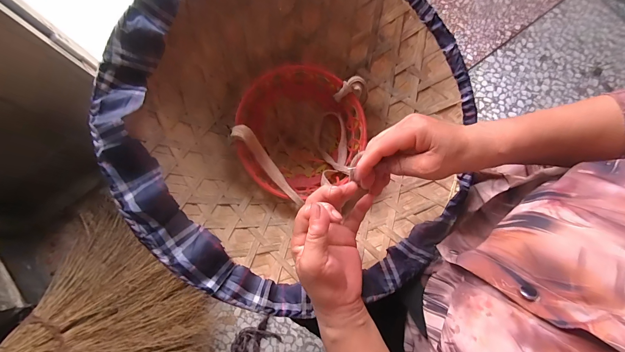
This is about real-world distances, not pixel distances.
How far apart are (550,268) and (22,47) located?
0.983 metres

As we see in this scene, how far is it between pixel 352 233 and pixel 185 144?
0.753 feet

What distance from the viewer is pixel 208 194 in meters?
0.371

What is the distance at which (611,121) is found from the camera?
0.284m

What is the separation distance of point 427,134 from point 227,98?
10.57 inches

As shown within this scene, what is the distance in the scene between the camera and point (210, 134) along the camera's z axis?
39.2cm

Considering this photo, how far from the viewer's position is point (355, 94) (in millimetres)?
413

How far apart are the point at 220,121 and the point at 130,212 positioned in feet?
0.556

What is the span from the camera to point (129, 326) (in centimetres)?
64.4

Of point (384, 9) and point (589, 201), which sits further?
point (384, 9)

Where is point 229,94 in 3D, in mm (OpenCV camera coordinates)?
(-114, -113, 412)

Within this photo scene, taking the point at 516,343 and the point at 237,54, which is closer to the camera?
the point at 516,343

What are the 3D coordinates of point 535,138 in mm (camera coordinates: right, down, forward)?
(212, -35, 283)

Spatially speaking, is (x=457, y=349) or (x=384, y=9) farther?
(x=384, y=9)

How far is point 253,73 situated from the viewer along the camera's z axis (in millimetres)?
421

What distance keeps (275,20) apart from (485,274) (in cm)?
37.4

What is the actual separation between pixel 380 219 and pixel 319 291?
17.2cm

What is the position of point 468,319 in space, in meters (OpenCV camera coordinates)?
(0.128, 0.117, 0.244)

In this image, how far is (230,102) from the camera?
416 mm

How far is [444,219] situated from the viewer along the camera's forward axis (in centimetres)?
37.7

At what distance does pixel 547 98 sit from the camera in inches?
33.77

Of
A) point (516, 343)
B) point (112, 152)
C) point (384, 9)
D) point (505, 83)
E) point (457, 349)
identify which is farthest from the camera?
point (505, 83)

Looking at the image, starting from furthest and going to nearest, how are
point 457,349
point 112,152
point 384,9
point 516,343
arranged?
point 384,9 → point 112,152 → point 457,349 → point 516,343
